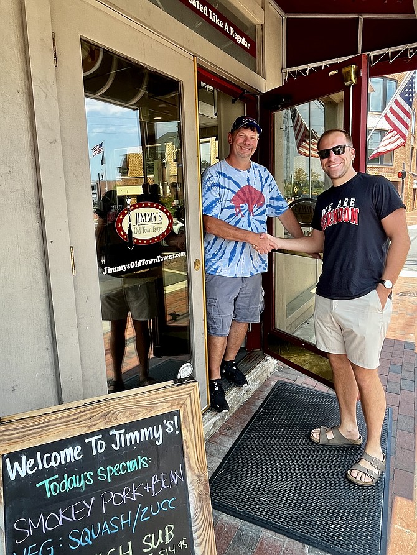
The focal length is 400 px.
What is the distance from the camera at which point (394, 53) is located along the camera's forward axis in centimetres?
316

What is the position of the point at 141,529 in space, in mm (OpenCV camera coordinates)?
(-221, 835, 1332)

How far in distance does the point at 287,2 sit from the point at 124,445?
3609mm

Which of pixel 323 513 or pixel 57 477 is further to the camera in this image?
pixel 323 513

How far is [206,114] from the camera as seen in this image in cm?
489

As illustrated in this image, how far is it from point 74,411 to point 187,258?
140 centimetres

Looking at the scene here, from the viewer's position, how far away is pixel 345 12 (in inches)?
129

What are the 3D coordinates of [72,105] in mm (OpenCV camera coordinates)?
(-562, -713, 1667)

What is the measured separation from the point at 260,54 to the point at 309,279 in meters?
1.89

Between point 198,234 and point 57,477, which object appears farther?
point 198,234

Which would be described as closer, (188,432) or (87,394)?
(188,432)

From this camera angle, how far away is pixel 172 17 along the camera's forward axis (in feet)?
7.20

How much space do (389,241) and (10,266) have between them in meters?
1.96

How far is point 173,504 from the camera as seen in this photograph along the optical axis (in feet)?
4.56

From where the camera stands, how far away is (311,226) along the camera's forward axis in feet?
8.94

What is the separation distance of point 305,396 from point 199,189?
190 cm

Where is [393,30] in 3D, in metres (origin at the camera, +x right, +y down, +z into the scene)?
(1.44, -1.93, 3.14)

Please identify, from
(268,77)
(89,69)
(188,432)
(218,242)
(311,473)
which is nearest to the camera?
(188,432)

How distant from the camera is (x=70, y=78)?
5.40 ft

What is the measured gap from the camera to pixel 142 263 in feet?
7.39

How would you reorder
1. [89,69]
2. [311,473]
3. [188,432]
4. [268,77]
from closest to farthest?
1. [188,432]
2. [89,69]
3. [311,473]
4. [268,77]

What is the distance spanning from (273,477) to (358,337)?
952 mm

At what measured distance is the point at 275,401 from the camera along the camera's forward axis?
10.5 ft
